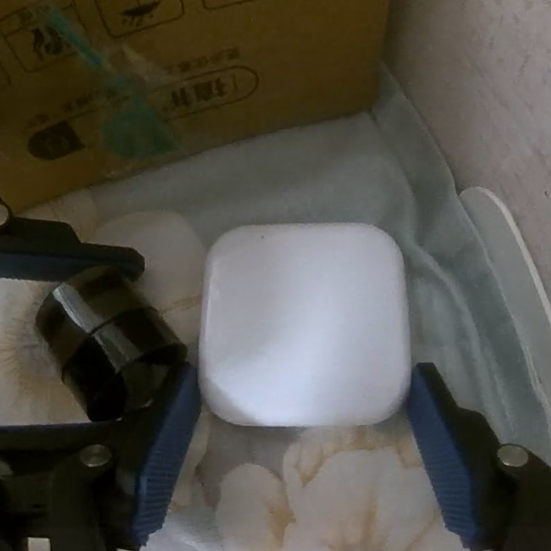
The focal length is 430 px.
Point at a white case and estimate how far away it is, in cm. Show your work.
Pixel: (302, 325)
Opposite edges: (200, 327), (409, 323)
Apparent size = √((409 - 200)² + (327 - 323)²) = 209 px
Physical size ≈ 5.9 cm
Depth = focal length × physical size / apparent size = 430 × 5.9 / 209 = 12.1 cm
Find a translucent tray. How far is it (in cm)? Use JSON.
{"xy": [518, 280], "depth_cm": 11.3}
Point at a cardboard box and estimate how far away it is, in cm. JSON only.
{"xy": [162, 17], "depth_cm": 10.5}
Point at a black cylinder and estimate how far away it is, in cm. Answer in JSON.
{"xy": [114, 337], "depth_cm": 10.3}
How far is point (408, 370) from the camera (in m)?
0.115
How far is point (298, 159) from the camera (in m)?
0.157
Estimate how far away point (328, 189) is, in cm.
15.1
